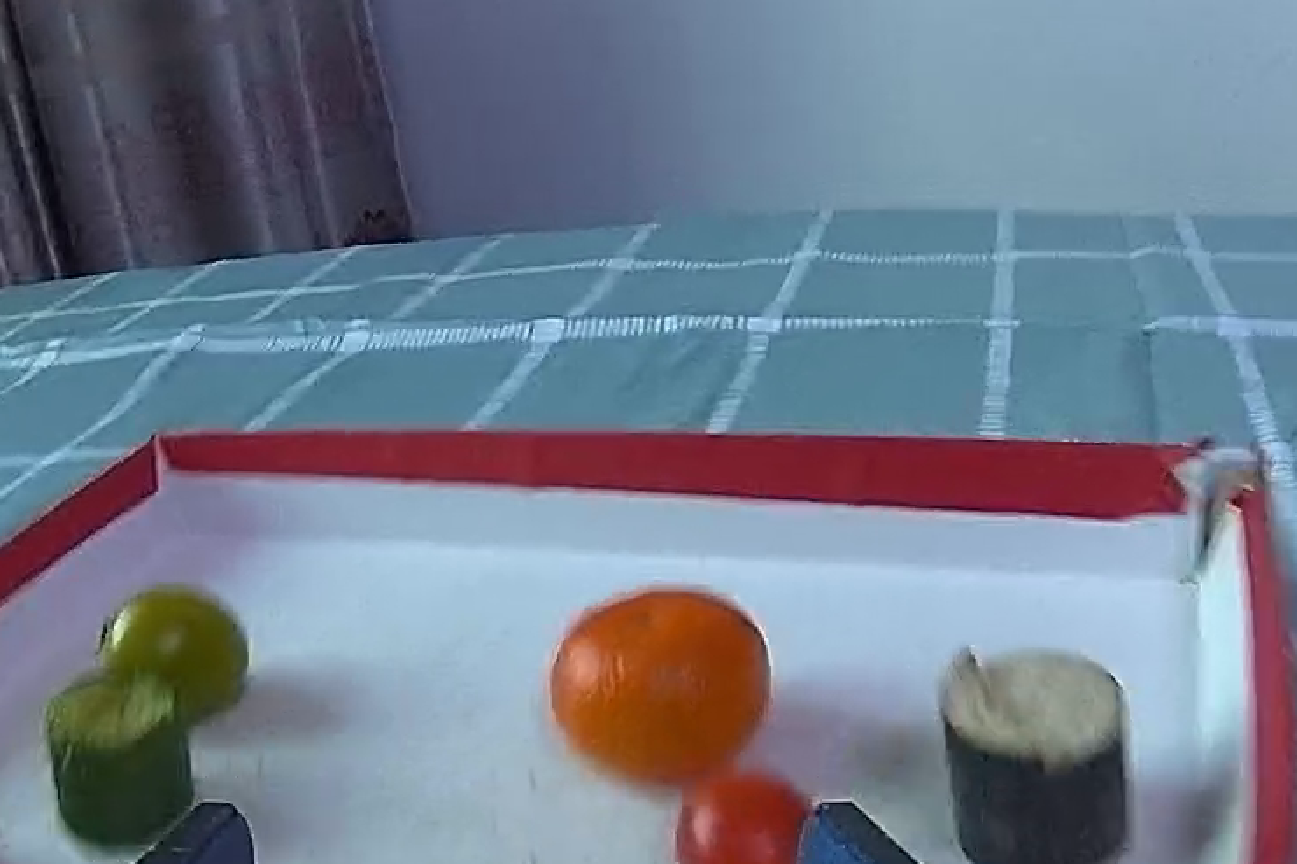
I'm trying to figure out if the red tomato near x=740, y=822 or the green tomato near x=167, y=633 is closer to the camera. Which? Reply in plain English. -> The red tomato near x=740, y=822 and the green tomato near x=167, y=633 differ in depth, and the closer of them is the red tomato.
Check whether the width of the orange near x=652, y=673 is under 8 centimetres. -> Yes
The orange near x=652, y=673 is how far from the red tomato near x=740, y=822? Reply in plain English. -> The red tomato near x=740, y=822 and the orange near x=652, y=673 are 4.2 centimetres apart.
